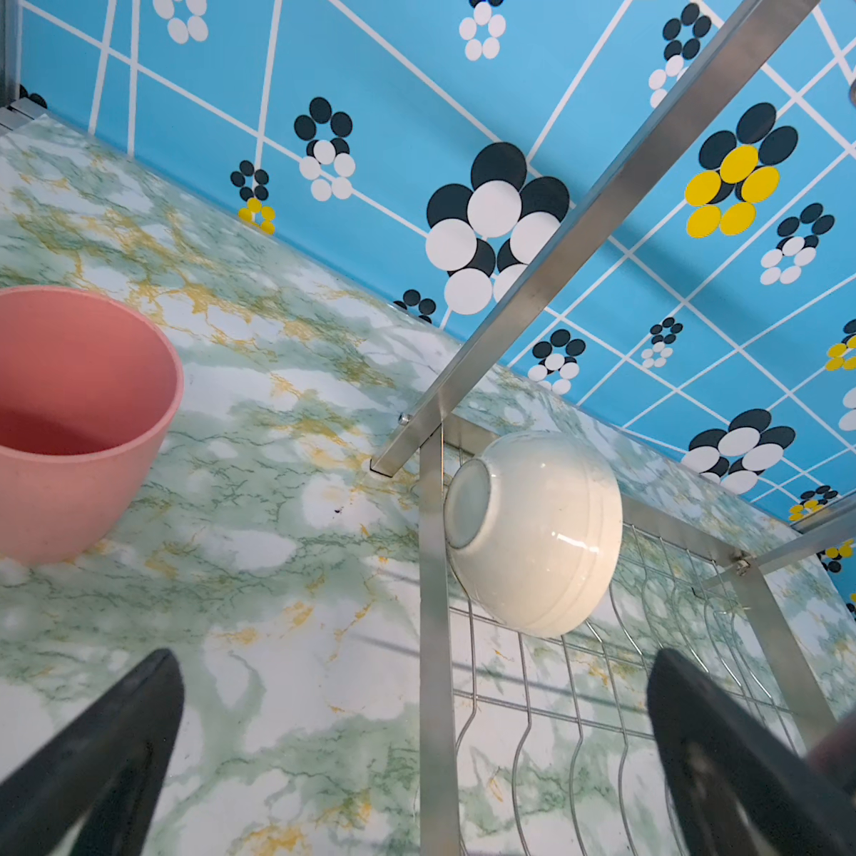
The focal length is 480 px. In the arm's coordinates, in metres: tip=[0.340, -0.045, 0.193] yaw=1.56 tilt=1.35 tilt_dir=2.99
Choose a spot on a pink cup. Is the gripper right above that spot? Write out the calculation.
Pink cup: pixel (46, 423)
Going straight down, the gripper lands at: (178, 830)
Error right in the picture ≈ -0.117 m
Error up in the picture ≈ 0.129 m
Picture right, in the arm's axes = (cos(yaw), sin(yaw)) = (cos(1.56), sin(1.56)) = (0.011, 1.000)
Picture up, in the arm's axes = (-sin(yaw), cos(yaw)) = (-1.000, 0.011)
Move = error right × picture right + error up × picture up = -0.117 × (0.011, 1.000) + 0.129 × (-1.000, 0.011) = (-0.130, -0.116) m
Goal = tip + move = (0.340, -0.045) + (-0.130, -0.116) = (0.210, -0.161) m
Distance to move = √((-0.130)² + (-0.116)²) = 0.174 m
Lined up (within 0.02 m)? 0.174 ≥ 0.02, so no
